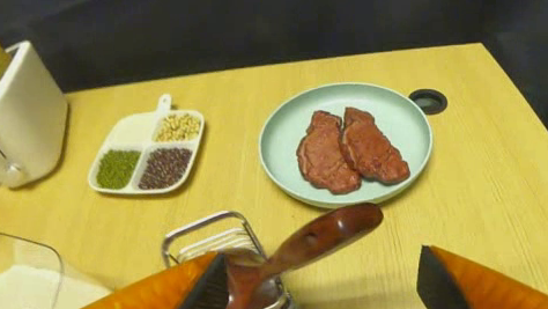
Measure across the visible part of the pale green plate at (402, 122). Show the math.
Real size ≈ 20.2 cm
Opposite edges: (259, 145), (431, 145)
Size in pixels = 431 − 259 = 172 px
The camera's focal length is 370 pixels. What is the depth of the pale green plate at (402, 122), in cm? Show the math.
Distance from the camera = focal length × real size ÷ size in pixels = 370 × 20.2 ÷ 172 = 43.5 cm
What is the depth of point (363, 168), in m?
0.383
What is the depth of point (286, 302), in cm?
23.7
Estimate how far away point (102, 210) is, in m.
0.389
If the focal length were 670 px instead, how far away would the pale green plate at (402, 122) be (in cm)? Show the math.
Distance from the camera = focal length × real size ÷ size in pixels = 670 × 20.2 ÷ 172 = 78.7 cm
